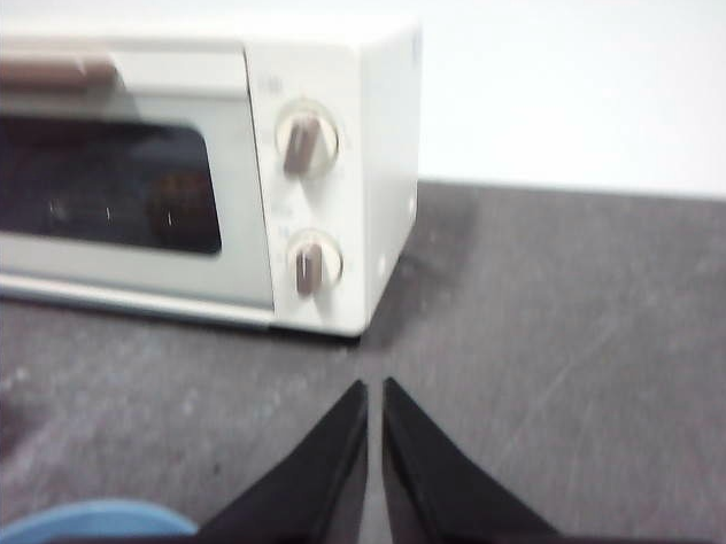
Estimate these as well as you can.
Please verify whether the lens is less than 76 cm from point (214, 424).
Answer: yes
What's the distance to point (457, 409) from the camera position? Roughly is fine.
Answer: about 32 cm
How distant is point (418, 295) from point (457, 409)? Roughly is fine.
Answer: about 14 cm
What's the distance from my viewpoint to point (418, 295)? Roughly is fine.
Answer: about 44 cm
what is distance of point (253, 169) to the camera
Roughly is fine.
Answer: about 31 cm
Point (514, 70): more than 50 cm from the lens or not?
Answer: yes
